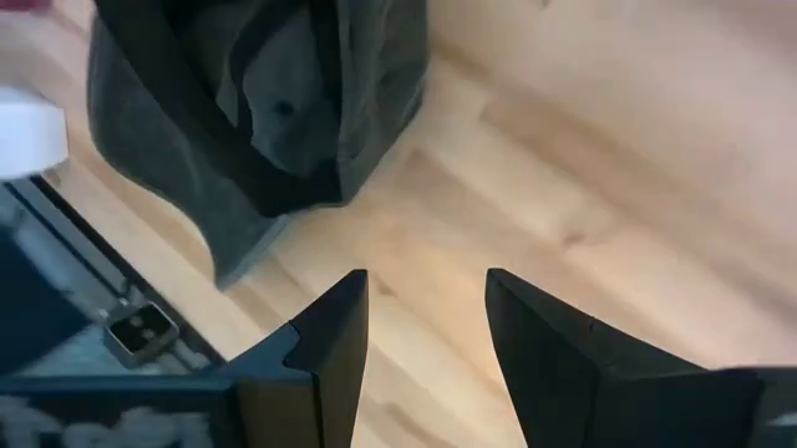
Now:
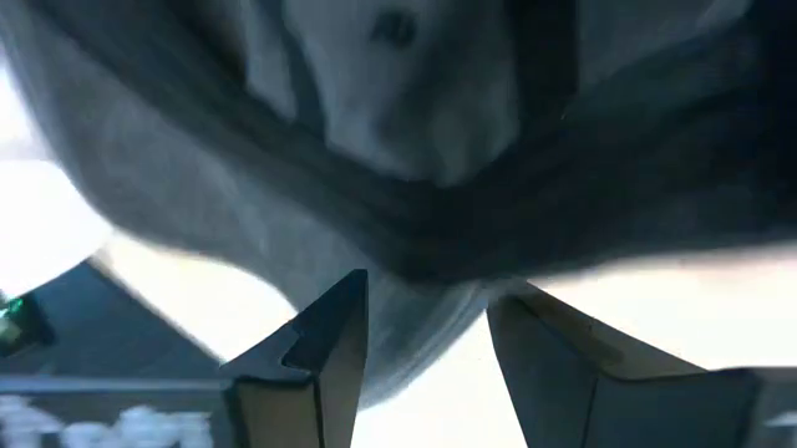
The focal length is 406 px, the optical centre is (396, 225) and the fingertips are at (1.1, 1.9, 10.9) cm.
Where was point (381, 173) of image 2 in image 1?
[274, 165]
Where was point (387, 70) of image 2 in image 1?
[279, 123]
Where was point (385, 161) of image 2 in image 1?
[277, 161]
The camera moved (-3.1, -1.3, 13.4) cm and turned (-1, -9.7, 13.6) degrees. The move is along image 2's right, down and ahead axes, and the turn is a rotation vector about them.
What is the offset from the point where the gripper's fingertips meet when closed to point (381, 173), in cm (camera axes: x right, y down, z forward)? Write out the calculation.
Match in image 1: (274, 165)
Lens distortion: too large to triangulate
Depth ≈ 14.1 cm
Right of the camera = (x - centre x) * depth / focal length = (381 - 396) * 14.1 / 406 = -0.5 cm
Down from the camera = (y - centre y) * depth / focal length = (173 - 225) * 14.1 / 406 = -1.8 cm
Offset = (right, down, depth) - fingertips = (-0.5, -1.8, 14.1) - (1.1, 1.9, 10.9) = (-1.6, -3.7, 3.2) cm
Between the fingers? no
